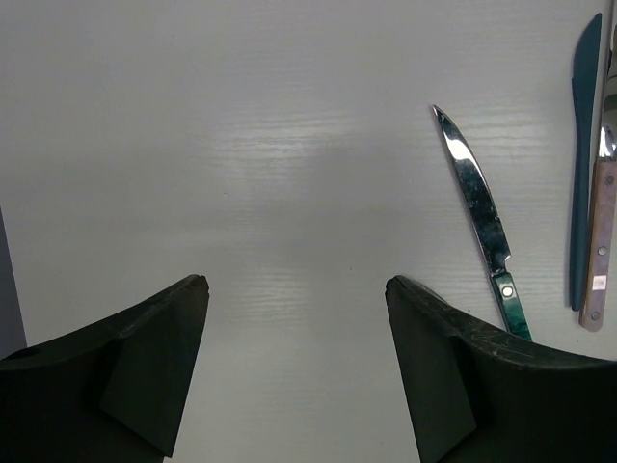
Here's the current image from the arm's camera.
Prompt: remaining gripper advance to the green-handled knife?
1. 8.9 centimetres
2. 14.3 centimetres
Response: 1

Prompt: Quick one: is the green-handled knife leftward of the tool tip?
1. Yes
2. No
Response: 2

